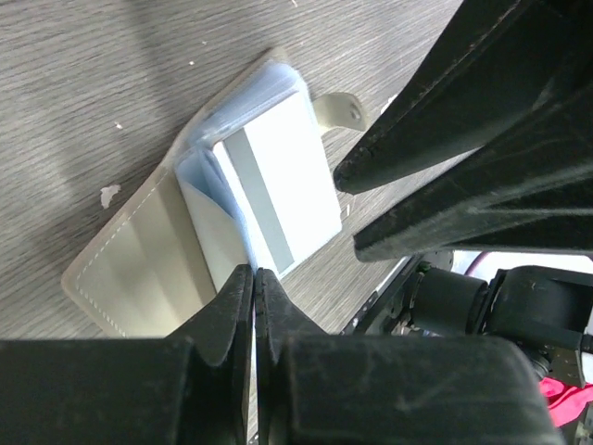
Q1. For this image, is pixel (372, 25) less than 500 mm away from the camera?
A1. yes

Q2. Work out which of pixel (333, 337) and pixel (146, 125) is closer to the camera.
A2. pixel (333, 337)

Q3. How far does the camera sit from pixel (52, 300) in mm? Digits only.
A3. 142

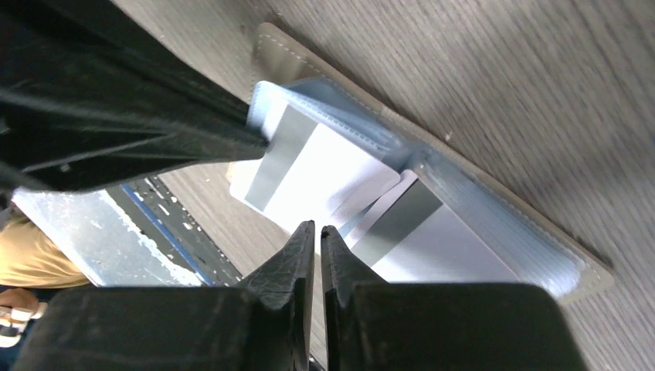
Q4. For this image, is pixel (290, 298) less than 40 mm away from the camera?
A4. no

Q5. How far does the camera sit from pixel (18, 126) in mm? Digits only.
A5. 101

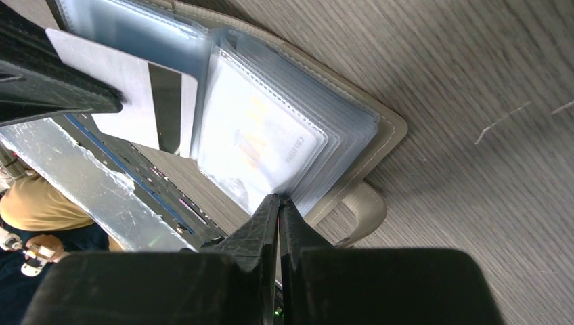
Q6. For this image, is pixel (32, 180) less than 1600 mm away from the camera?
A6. yes

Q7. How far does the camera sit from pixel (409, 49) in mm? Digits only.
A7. 91

